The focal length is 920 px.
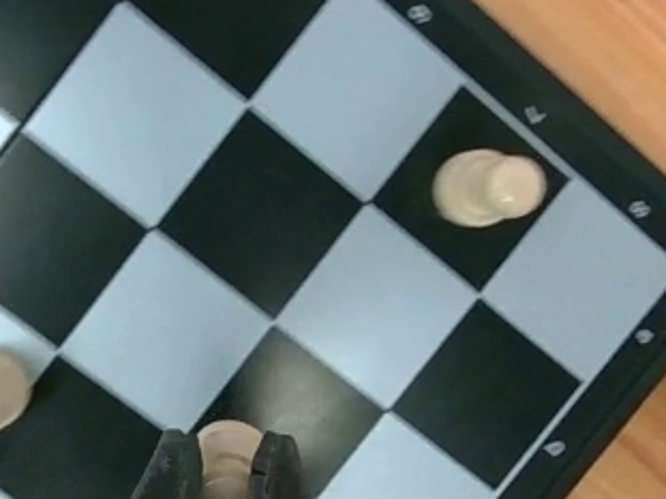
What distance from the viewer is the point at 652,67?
22.1 cm

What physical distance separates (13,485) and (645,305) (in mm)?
142

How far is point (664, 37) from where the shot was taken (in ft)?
0.72

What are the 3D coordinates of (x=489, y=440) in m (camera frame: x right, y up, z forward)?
(0.034, -0.042, 0.203)

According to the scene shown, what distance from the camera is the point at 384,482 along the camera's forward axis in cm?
19.9

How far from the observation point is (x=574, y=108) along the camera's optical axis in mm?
201

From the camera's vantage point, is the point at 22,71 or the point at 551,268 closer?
the point at 22,71

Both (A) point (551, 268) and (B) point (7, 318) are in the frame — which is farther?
(A) point (551, 268)

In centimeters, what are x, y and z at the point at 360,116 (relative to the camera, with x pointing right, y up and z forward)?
(0.5, 2.7, 19.3)

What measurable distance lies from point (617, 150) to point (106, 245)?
0.361 feet

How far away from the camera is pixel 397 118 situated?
0.19m

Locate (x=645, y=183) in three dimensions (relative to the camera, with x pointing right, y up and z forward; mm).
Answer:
(67, 14, 206)

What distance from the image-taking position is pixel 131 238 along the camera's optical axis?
18.6 centimetres

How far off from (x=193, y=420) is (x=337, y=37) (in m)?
0.08

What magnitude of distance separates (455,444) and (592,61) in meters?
0.09

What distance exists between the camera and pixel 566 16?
0.22m

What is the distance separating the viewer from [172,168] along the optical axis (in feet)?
0.61

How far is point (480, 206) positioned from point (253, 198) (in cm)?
4.5

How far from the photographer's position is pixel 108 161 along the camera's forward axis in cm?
18.4

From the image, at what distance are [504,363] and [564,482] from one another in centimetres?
3.2
